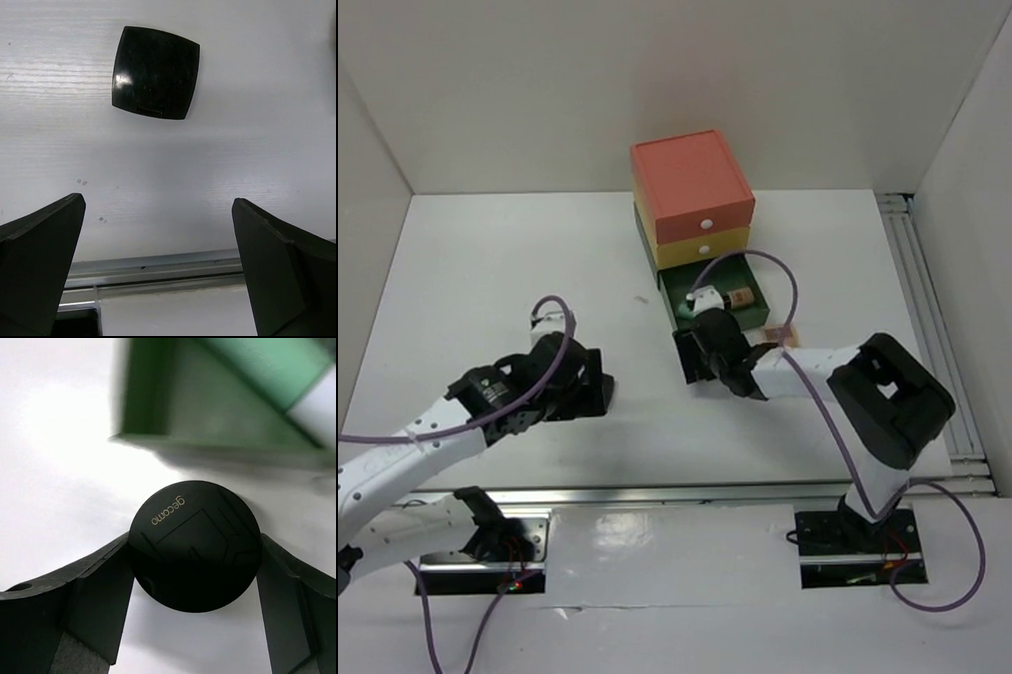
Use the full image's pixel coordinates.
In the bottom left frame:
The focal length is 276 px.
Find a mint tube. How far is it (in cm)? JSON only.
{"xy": [270, 359], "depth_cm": 12.2}
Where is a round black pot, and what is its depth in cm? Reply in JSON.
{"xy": [195, 545], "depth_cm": 12.0}
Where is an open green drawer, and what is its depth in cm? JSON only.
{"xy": [186, 408], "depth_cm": 15.1}
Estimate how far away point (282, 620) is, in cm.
9.3
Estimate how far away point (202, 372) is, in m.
0.149
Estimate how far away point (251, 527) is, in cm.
12.1
